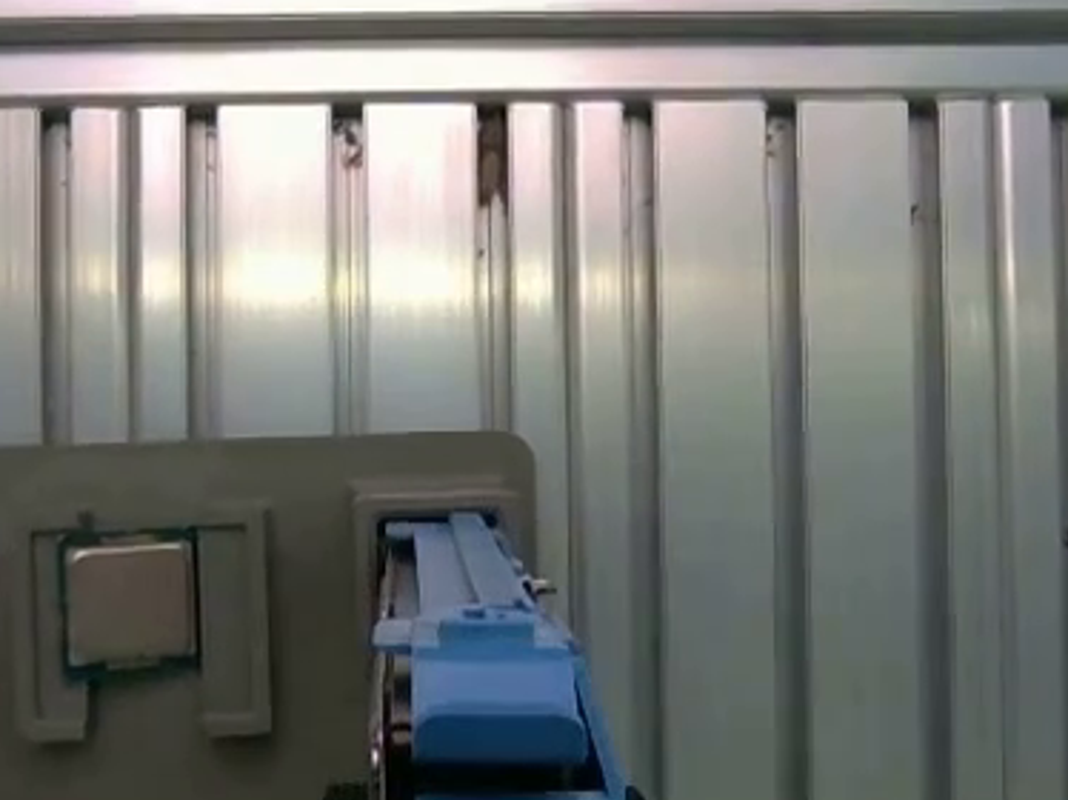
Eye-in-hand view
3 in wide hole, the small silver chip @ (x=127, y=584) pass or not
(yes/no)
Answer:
yes
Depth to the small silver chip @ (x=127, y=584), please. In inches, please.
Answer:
11.4
